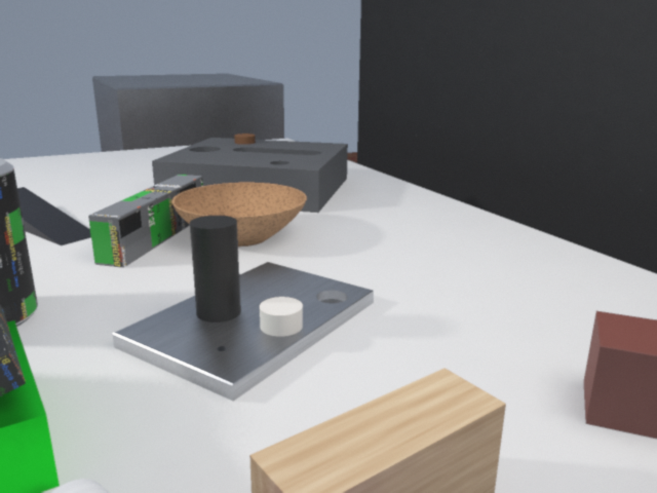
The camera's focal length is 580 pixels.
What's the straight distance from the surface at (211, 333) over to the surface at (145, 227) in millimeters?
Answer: 198
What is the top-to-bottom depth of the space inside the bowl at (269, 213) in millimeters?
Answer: 40
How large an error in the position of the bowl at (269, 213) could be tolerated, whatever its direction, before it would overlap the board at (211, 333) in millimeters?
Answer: 43
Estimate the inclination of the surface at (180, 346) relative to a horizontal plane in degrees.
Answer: 0
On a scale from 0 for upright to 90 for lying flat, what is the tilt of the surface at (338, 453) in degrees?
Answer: 90
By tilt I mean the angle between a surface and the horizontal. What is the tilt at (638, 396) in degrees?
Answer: 90
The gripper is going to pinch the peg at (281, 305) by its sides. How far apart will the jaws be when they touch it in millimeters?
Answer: 28
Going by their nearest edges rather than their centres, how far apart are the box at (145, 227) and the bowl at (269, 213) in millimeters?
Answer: 4
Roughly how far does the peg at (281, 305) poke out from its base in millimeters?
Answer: 15
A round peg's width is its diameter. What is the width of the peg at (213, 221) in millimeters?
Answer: 31
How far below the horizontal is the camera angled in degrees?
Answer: 20
